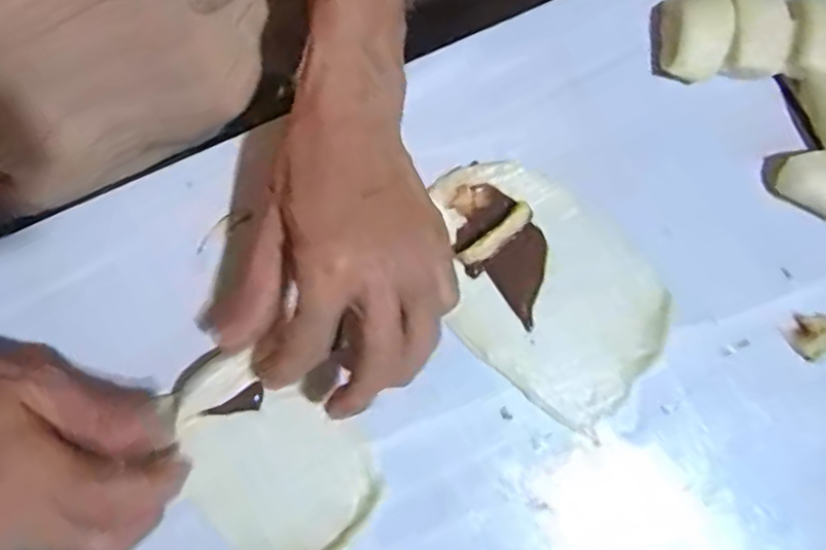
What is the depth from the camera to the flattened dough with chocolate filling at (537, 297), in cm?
34.9
